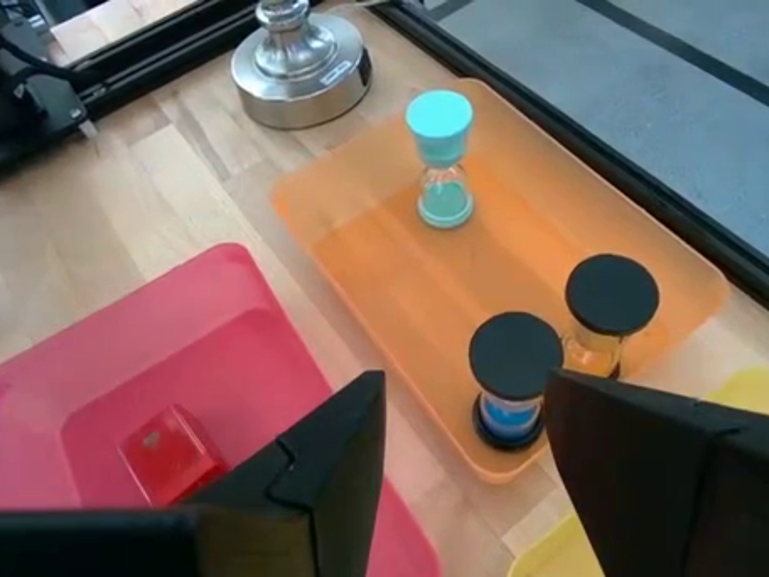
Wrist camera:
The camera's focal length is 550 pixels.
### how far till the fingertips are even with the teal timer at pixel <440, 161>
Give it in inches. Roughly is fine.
11

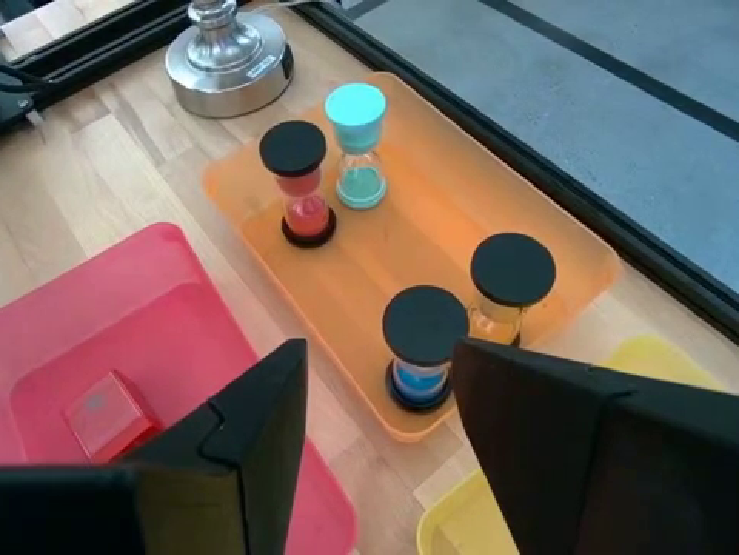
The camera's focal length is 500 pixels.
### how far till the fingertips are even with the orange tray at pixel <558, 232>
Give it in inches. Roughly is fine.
12

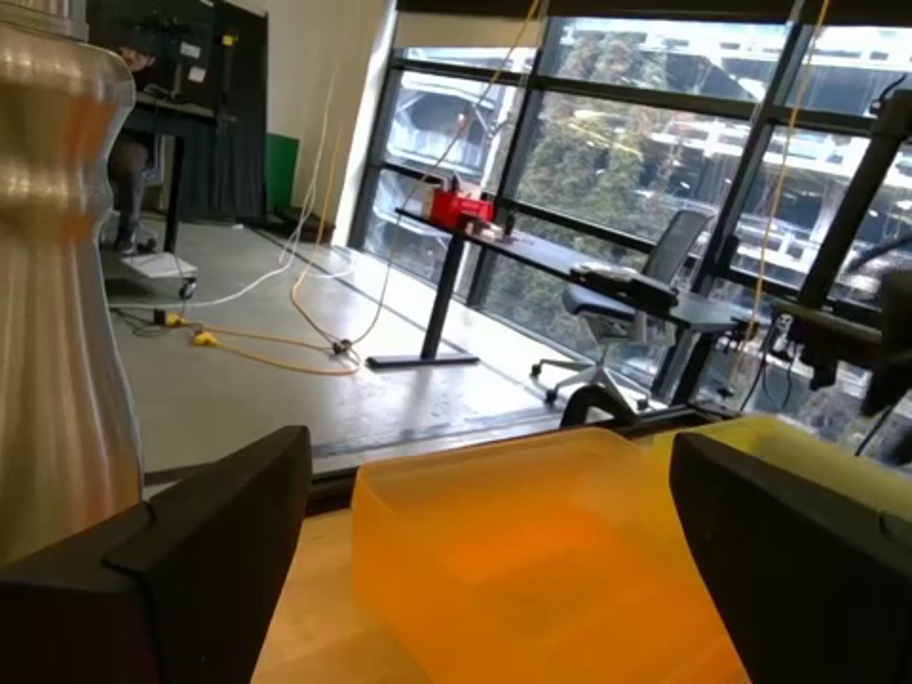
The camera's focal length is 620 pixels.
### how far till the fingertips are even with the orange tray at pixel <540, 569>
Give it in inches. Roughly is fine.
10

